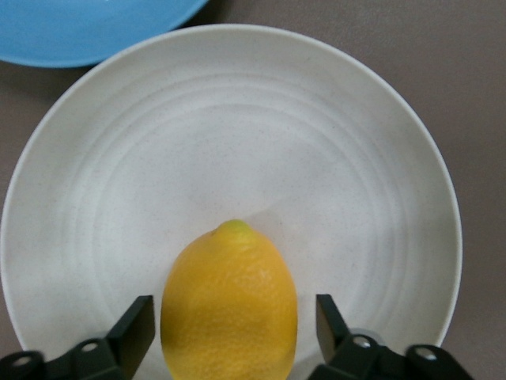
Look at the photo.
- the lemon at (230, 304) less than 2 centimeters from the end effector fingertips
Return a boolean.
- False
